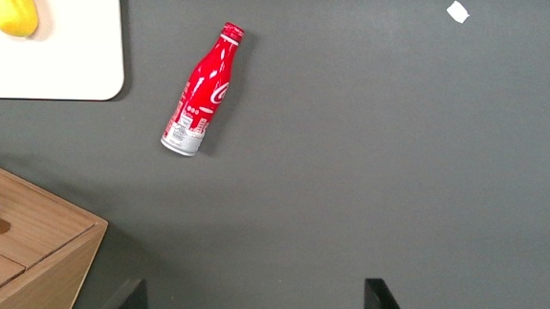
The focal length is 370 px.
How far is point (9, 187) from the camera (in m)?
0.528
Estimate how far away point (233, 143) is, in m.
0.551
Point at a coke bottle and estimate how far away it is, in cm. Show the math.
Location: (206, 89)
Endpoints: (175, 150), (237, 26)
Size in pixels = sqrt((237 - 175)**2 + (150 - 26)**2) = 139 px
True size ~ 18.7 cm
Distance = focal length * true size / size in pixels = 370 * 18.7 / 139 = 49.8 cm
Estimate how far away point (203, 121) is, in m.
0.494
